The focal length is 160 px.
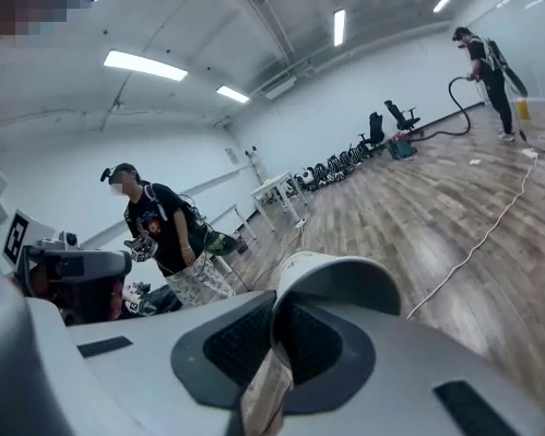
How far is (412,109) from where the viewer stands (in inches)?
109.26

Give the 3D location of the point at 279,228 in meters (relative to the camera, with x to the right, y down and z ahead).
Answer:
(0.114, 0.190, 2.869)

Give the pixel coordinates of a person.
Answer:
[157, 232]

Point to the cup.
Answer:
(342, 278)

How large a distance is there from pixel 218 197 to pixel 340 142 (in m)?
3.76

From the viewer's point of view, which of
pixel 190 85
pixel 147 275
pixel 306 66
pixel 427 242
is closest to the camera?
pixel 427 242

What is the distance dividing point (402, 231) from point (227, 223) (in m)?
3.67

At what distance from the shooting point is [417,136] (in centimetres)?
308.4

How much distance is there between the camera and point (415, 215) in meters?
1.20

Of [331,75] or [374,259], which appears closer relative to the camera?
[374,259]

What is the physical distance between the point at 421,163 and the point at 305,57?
362.4cm

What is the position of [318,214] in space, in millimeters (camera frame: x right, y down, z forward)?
(699, -48, 2468)

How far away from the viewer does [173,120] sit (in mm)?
3251

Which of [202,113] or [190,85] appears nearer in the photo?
[190,85]

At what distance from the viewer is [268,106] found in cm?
458.9

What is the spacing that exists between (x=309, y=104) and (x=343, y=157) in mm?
1881

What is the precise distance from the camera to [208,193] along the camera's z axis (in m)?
3.80

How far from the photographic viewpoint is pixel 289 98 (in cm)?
428.5

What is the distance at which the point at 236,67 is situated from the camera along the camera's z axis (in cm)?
287.2
